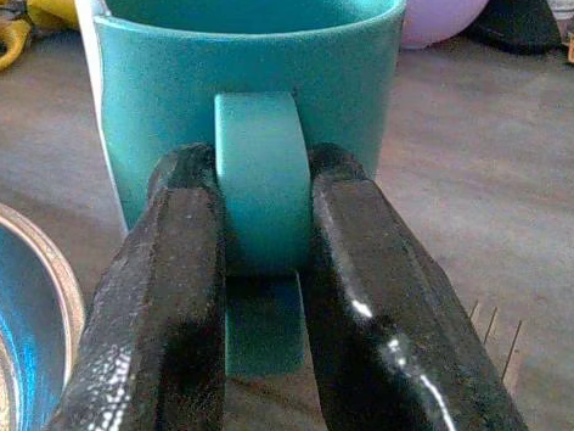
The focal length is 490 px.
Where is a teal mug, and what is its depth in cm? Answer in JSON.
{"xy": [258, 61], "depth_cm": 9.1}
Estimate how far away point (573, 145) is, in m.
0.277
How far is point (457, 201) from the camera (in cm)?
21.6
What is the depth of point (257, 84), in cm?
9.3
